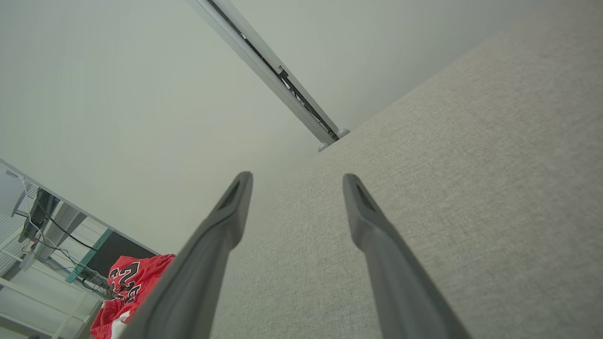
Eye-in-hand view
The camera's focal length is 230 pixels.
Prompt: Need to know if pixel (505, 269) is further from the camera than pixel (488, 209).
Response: No

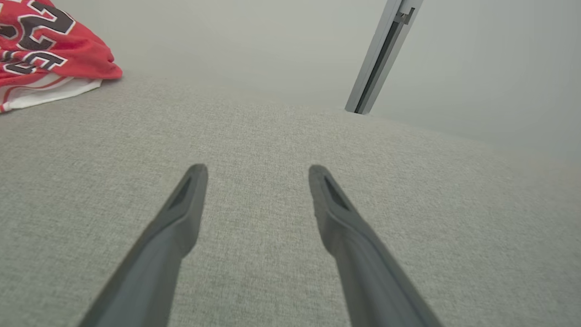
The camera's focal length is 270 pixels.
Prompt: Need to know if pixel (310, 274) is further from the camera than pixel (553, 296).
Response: No

